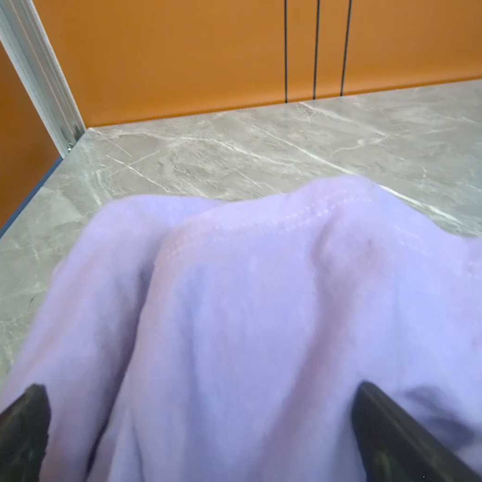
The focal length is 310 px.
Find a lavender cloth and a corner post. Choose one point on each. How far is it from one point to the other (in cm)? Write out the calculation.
Lavender cloth: pixel (299, 311), depth: about 10.8 cm
Corner post: pixel (19, 40), depth: about 41.3 cm
Gap across the image: about 37.5 cm
Depth gap = 41.3 - 10.8 = 30.5 cm
Total distance = sqrt(gap across the image^2 + depth gap^2) = sqrt(37.5^2 + 30.5^2) = 48.3 cm
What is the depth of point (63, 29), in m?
0.427
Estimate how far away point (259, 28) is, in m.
0.393
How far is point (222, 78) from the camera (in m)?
0.438
